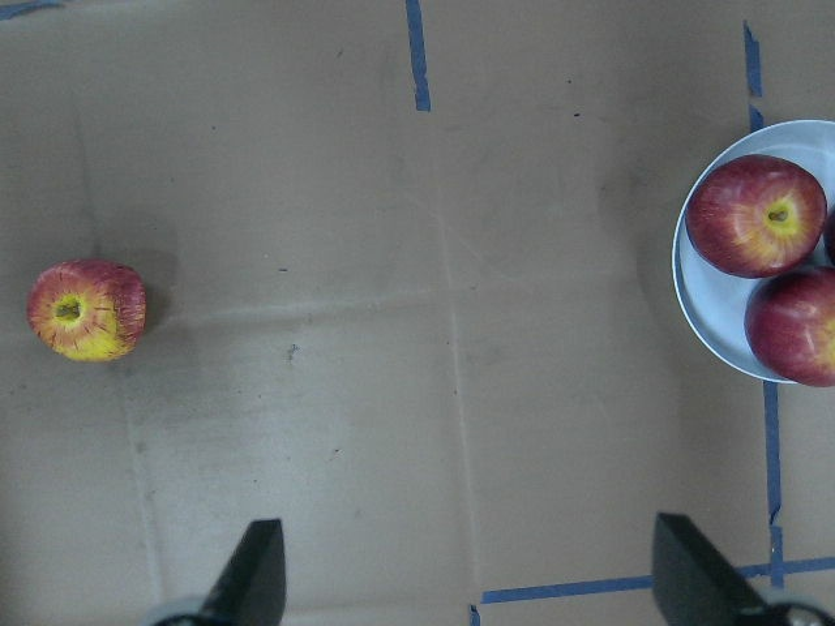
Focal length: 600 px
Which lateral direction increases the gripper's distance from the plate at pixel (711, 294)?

left

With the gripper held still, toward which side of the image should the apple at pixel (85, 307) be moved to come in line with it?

right

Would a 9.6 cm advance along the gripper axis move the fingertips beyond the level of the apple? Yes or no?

no

